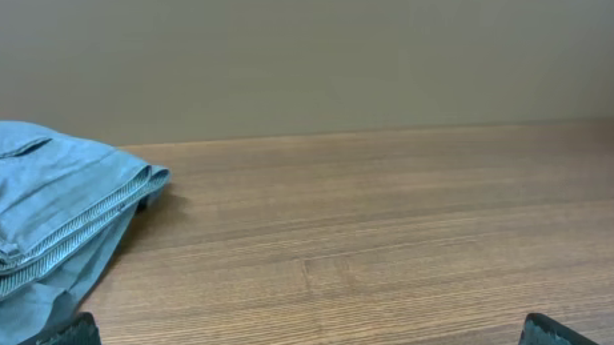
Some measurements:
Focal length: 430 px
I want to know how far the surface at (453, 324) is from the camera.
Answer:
I'd estimate 32.4 cm.
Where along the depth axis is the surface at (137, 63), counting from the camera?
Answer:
I'd say 54.8 cm.
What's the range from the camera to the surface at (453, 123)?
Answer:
67.9 cm or so.
